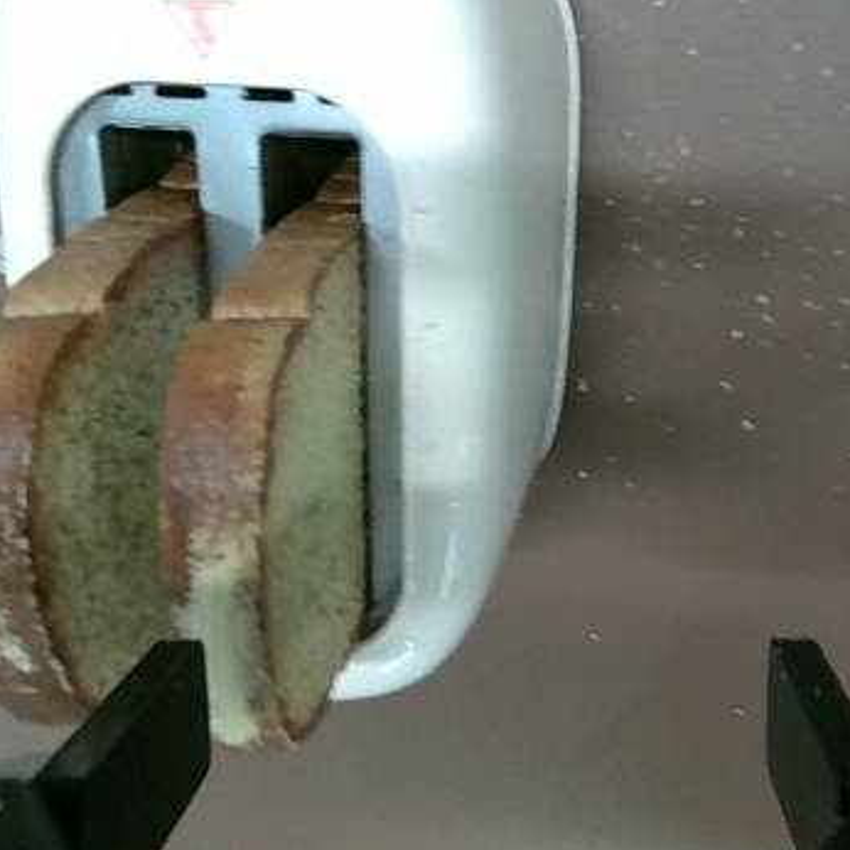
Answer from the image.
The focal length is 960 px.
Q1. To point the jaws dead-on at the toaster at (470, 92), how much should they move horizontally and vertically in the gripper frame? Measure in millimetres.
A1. Left by 8 millimetres, then up by 105 millimetres.

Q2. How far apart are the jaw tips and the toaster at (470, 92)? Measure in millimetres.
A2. Roughly 124 millimetres.

